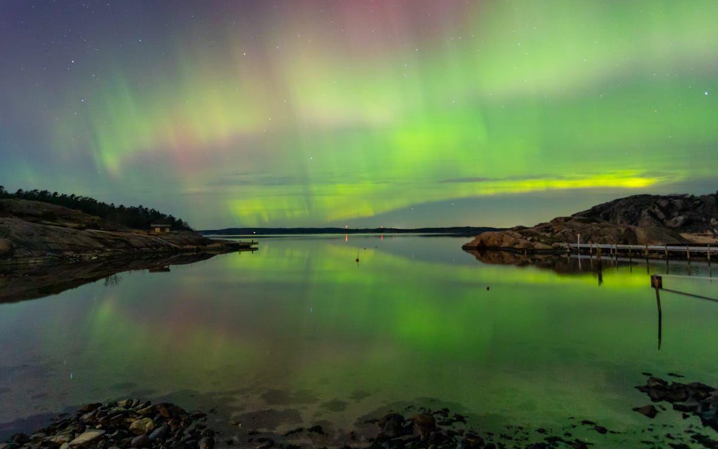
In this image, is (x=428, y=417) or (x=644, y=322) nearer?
(x=428, y=417)

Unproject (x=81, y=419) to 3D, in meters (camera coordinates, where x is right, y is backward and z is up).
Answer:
(-7.45, -13.13, -5.23)

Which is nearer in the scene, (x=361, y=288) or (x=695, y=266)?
(x=361, y=288)

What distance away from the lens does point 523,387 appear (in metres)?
16.2

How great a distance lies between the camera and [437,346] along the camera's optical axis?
2260 centimetres

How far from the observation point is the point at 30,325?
91.5 ft

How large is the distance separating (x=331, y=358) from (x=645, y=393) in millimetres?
11755

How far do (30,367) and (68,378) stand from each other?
284 centimetres

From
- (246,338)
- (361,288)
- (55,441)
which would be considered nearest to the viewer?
(55,441)

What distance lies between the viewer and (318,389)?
643 inches

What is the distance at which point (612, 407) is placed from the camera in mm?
13990

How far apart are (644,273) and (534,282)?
16.7 m

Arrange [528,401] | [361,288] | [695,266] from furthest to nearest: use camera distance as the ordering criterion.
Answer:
1. [695,266]
2. [361,288]
3. [528,401]

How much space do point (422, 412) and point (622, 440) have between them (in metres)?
5.12

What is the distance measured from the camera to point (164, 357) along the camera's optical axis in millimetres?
20837

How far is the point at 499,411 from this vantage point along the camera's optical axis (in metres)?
14.0

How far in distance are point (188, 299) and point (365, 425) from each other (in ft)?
99.1

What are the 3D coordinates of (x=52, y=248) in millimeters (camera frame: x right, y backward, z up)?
(-45009, -70398, -3377)

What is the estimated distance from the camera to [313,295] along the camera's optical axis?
43.0 metres

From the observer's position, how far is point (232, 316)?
31.7 meters

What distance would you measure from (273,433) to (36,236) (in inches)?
2837

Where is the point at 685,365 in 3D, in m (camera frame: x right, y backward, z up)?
(12.63, -18.27, -5.44)

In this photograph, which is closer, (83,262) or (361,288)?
(361,288)
